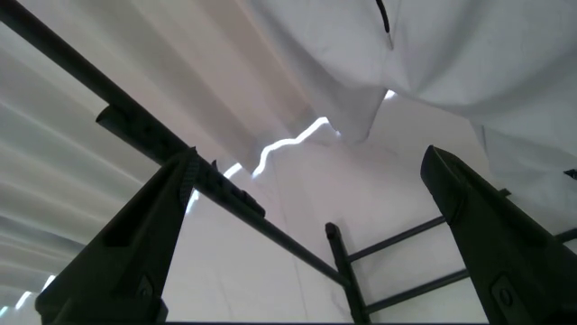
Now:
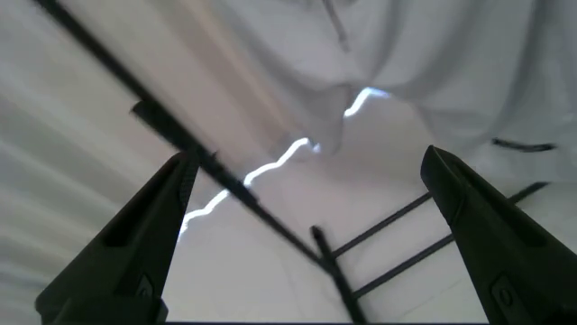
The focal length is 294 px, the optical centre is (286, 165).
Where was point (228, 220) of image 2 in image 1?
hidden
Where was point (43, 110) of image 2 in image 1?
[47, 73]
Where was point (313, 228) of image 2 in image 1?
[328, 226]
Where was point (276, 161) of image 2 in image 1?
[295, 137]
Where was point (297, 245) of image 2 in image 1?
[306, 262]
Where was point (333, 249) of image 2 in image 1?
[348, 253]
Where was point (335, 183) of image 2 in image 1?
[359, 176]
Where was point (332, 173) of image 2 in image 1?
[357, 164]
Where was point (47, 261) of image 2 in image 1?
[64, 221]
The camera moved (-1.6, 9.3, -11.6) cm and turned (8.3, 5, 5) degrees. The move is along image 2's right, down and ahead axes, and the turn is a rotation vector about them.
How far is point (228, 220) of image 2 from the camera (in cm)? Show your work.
In image 1: hidden, so can't triangulate
Depth by eye: about 127.9 cm
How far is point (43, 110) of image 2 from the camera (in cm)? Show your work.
In image 1: (47, 73)
Lens distortion: small
With the camera's turn undone = (47, 73) rotated by (-8.3, -5, -5) degrees = (4, 136)
Disparity in x = 4 - 43 = -39 px
Pixels from centre = 4 - 286 = -282 px
Depth = (focal length * move right - pixels from centre * move ahead) / disparity = (294 * (-1.6) - (-282) * (-11.6)) / (-39) = (-470.4 - 3271.2) / (-39) = -3741.6 / (-39) = 95.9 cm
